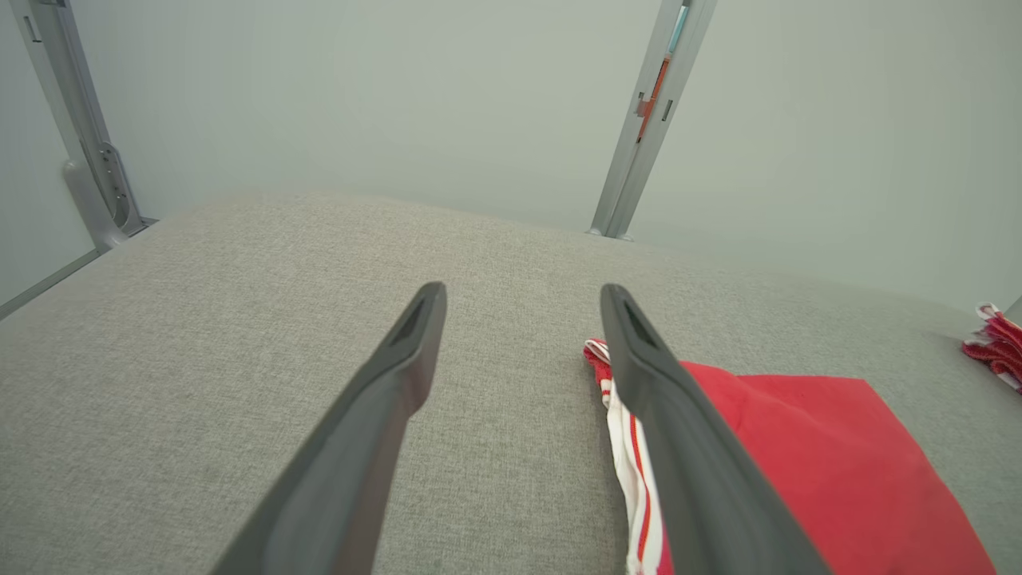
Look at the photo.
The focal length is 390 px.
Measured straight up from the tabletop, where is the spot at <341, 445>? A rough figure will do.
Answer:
14cm
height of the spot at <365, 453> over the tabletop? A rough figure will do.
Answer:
14cm
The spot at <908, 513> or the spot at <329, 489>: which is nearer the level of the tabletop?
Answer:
the spot at <908, 513>
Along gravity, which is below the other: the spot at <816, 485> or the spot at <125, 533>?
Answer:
the spot at <125, 533>
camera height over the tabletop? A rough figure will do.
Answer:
21cm
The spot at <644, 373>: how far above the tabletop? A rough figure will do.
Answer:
15cm
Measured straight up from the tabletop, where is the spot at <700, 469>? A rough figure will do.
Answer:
15cm
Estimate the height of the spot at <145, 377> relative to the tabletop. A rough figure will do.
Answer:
0cm
